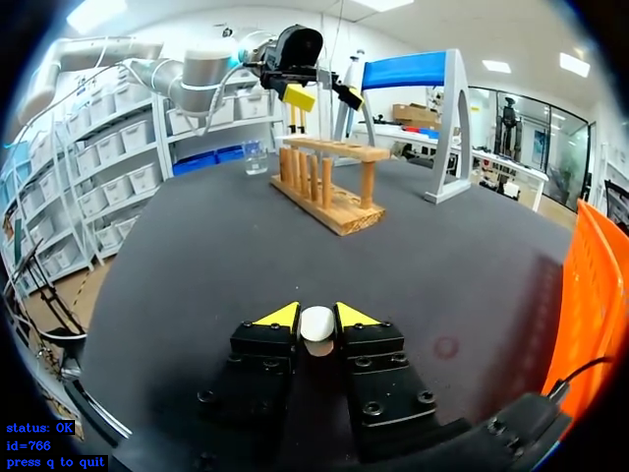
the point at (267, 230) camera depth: 24.0 centimetres
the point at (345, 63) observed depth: 224.5 centimetres
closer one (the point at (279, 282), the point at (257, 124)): the point at (279, 282)
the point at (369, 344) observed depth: 7.2 centimetres
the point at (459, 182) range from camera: 34.2 centimetres
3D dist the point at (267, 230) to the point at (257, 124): 234.9 centimetres
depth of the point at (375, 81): 35.3 centimetres
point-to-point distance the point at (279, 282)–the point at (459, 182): 39.0 centimetres
